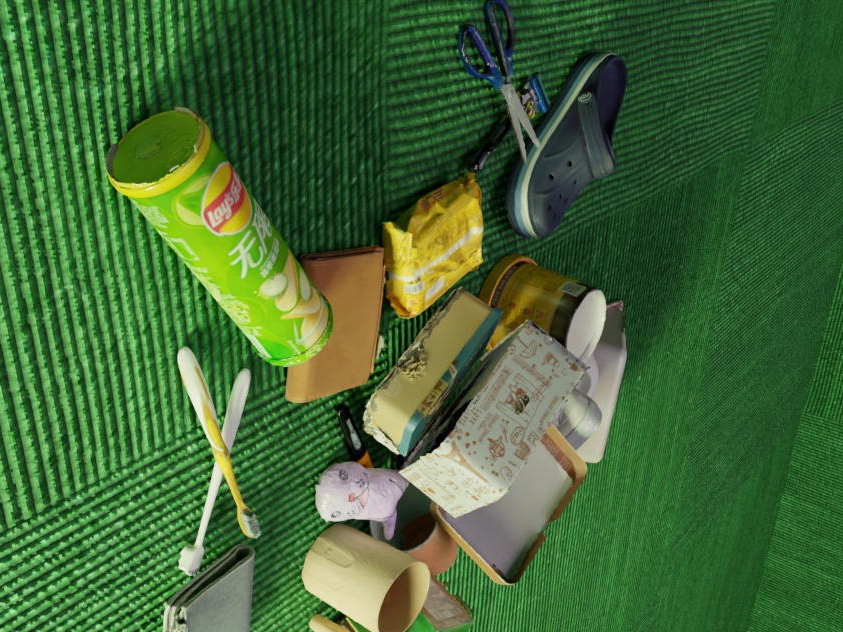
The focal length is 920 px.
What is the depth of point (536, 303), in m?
0.997
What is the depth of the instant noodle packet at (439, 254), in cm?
89.3
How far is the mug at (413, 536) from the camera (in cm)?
102.6
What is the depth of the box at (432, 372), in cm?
92.8
